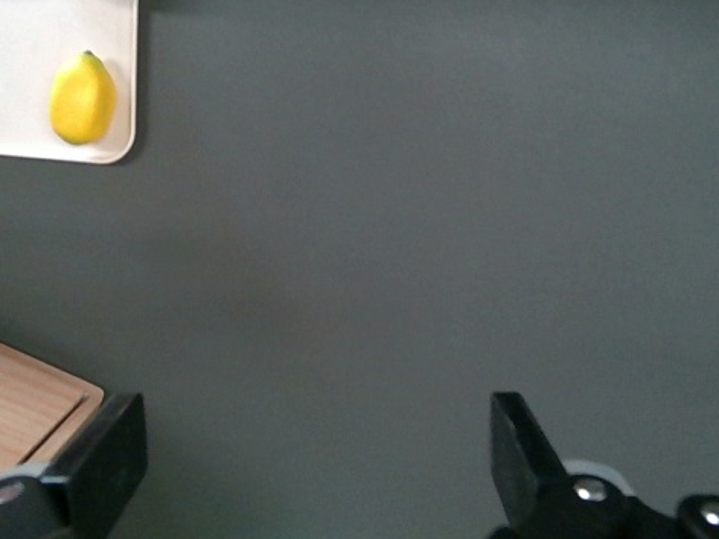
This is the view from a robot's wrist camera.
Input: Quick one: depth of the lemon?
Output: Around 53.8 cm.
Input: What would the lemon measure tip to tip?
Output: Around 8.5 cm.
